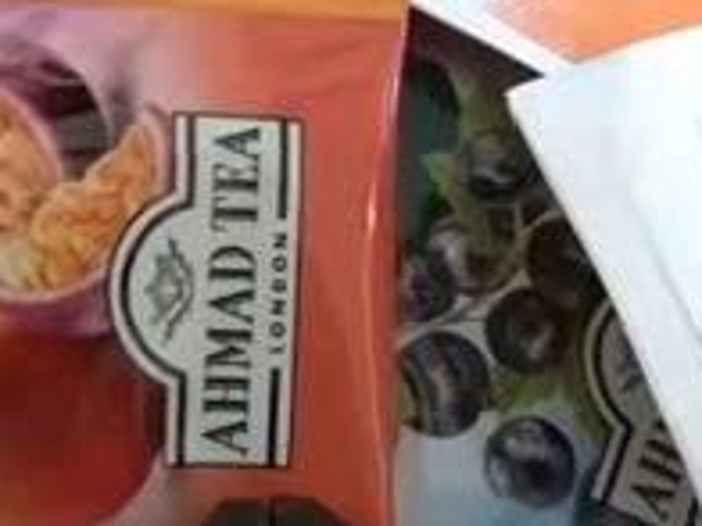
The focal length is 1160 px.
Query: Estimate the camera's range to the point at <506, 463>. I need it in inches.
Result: 4.6
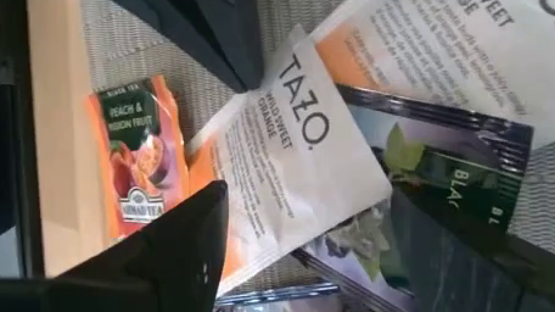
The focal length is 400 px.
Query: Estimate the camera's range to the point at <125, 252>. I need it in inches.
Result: 2.7
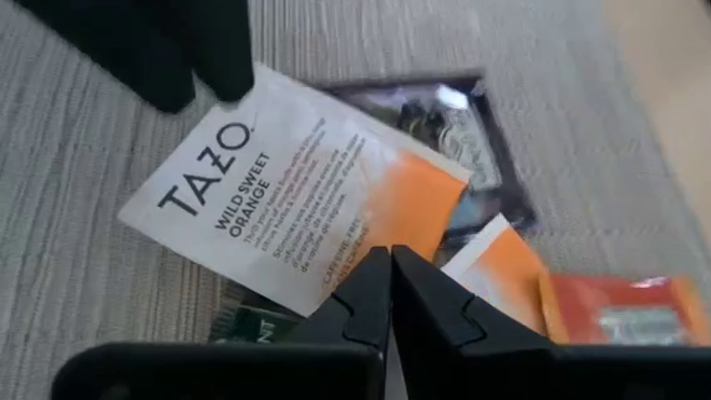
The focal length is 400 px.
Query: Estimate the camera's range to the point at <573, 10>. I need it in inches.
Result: 6.9
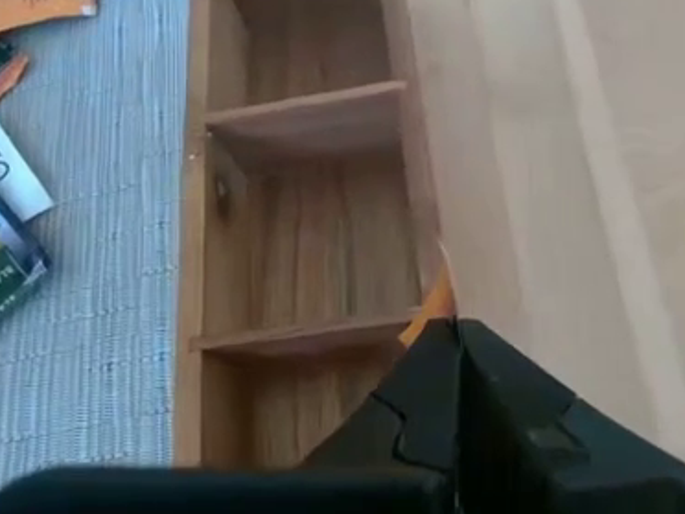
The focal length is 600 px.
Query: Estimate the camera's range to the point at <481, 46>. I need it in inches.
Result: 9.7
